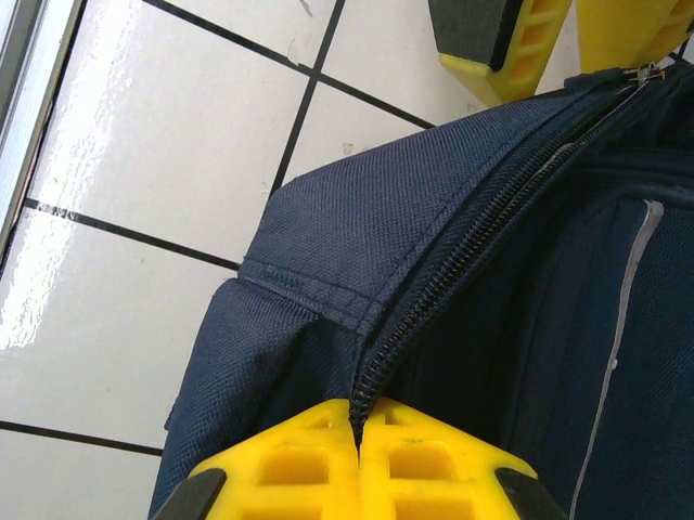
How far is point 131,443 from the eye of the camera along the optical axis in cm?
20.7

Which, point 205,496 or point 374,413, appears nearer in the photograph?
point 205,496

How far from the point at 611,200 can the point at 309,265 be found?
11.8cm

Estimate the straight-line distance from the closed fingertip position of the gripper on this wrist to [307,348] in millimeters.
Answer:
19

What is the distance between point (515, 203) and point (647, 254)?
92mm

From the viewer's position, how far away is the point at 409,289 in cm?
8.7

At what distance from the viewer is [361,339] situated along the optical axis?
8.5 centimetres

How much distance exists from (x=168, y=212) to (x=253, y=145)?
0.050 meters

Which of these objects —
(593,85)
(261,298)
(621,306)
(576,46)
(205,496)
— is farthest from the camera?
(576,46)

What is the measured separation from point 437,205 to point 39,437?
21.3cm

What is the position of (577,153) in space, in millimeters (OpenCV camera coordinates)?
(55, -27, 101)

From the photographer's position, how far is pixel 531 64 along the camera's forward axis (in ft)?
0.499

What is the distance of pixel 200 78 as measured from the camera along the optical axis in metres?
0.192

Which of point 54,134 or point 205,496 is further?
point 54,134

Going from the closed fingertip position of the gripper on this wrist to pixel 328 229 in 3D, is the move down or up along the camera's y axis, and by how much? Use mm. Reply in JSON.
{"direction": "up", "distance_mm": 43}

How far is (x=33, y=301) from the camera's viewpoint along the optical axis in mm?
188

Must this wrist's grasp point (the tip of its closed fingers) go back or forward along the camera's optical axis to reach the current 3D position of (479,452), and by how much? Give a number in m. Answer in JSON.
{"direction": "back", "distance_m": 0.027}

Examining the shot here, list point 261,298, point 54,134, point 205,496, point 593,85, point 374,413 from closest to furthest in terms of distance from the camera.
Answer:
point 205,496 → point 374,413 → point 261,298 → point 593,85 → point 54,134

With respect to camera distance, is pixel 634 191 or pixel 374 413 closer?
pixel 374 413

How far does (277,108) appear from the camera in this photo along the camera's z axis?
0.664ft

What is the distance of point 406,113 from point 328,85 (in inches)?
1.66

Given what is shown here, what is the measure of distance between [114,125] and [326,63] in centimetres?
10.1

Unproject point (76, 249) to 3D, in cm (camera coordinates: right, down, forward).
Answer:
(-12.0, -0.7, 18.9)

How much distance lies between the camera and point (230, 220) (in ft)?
0.670

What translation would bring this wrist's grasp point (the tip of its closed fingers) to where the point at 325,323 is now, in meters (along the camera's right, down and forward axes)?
(-0.007, -0.022, -0.002)

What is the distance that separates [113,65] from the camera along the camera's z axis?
18.3cm

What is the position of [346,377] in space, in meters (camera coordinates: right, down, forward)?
(0.000, 0.024, 0.091)
